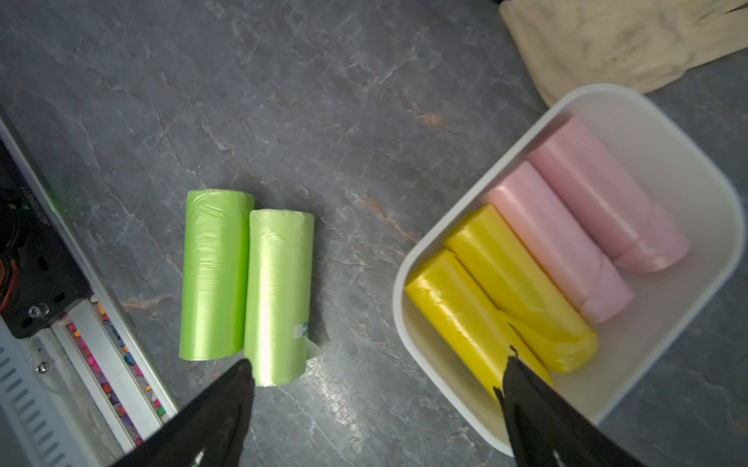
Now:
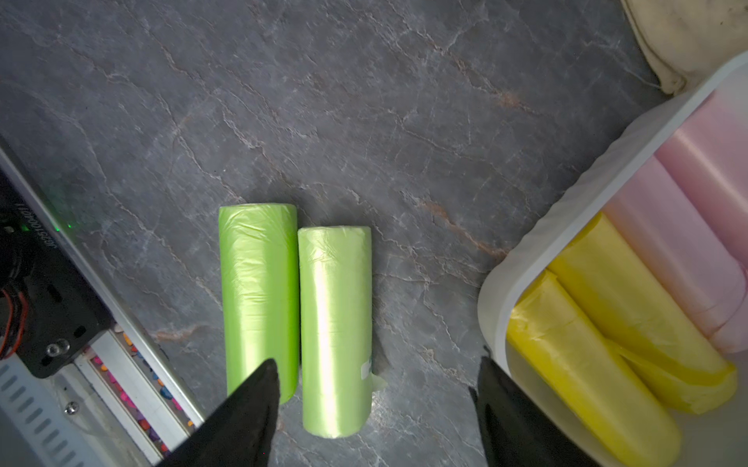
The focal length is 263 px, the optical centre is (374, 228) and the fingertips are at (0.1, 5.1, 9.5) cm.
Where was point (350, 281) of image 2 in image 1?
[290, 254]
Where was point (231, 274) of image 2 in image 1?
[192, 245]
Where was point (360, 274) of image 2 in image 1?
[299, 250]
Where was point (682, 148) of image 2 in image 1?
[551, 157]
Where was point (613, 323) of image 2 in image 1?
[499, 294]
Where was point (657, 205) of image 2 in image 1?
[532, 198]
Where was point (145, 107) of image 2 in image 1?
[139, 114]
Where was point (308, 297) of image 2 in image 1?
[254, 265]
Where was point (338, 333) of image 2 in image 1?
[276, 296]
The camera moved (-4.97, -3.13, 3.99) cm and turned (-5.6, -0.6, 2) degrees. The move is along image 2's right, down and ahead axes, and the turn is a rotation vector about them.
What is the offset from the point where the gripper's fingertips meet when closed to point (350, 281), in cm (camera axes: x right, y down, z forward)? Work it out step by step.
Same point in image 1: (290, 254)
Lens distortion: small
Without the rotation = (290, 254) rotated by (5.6, 0.6, -2) degrees = (294, 231)
Shift in x = 294 - 350 = -56 px
Pixels from centre = 294 - 374 = -80 px
Depth = (focal length · move right - pixels from centre · move ahead) / shift = (263 · (-4.97) - (-80) · 3.99) / (-56) = (-1307.11 - (-319.2)) / (-56) = -987.91 / (-56) = 17.6 cm
Right of the camera ≈ -1.7 cm
Down from the camera ≈ 3.3 cm
Offset = (right, down, depth) - fingertips = (-1.7, 3.3, 17.6) - (0.1, 5.1, 9.5) = (-1.8, -1.8, 8.1) cm
Between the fingers? no
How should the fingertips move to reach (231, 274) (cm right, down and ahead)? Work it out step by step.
Same point in image 1: (192, 245)
Lens distortion: small
Without the rotation = (192, 245) rotated by (5.6, 0.6, -2) degrees = (197, 225)
Shift in y = 225 - 274 = -49 px
Pixels from centre = 225 - 228 = -3 px
Depth = (focal length · move down - pixels from centre · move ahead) / shift = (263 · (-3.13) - (-3) · 3.99) / (-49) = (-823.19 - (-11.97)) / (-49) = -811.22 / (-49) = 16.6 cm
Right of the camera ≈ -9.1 cm
Down from the camera ≈ 2.7 cm
Offset = (right, down, depth) - fingertips = (-9.1, 2.7, 16.6) - (0.1, 5.1, 9.5) = (-9.2, -2.4, 7.1) cm
Between the fingers? no
